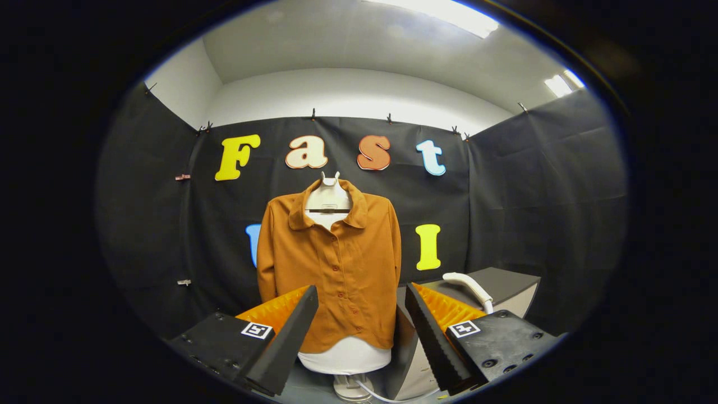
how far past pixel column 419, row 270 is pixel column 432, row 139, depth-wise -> 6.2 inches
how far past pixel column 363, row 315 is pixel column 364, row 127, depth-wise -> 23.4 inches
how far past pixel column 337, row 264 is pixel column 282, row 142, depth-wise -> 16.7 inches
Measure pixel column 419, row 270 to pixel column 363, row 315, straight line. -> 25.2 inches
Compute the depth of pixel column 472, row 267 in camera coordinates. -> 40.6 inches
